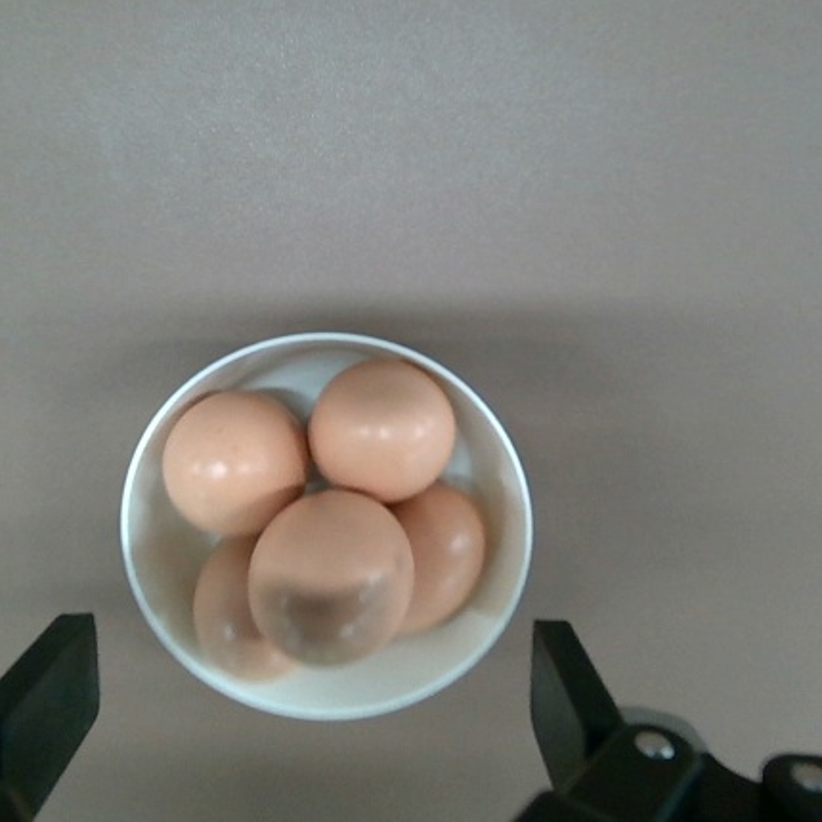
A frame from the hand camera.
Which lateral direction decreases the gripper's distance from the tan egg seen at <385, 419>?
right
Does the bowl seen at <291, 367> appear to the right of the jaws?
No
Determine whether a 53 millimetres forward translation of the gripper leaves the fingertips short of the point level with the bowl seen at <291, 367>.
Yes
